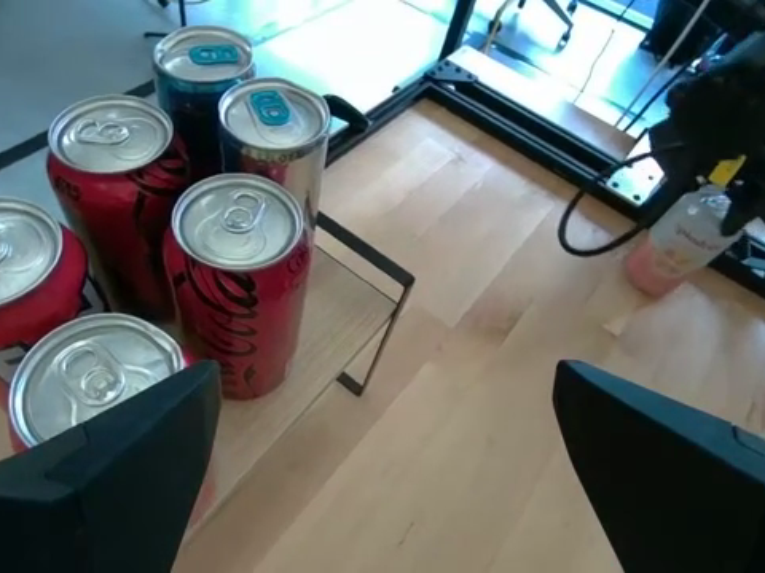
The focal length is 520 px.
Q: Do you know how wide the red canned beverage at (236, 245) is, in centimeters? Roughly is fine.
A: 6 cm.
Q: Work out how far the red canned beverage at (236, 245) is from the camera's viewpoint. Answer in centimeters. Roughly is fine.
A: 21 cm.
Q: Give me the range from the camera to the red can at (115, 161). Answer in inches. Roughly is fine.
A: 9 in.
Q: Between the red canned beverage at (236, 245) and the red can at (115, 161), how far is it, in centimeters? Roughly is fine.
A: 7 cm.
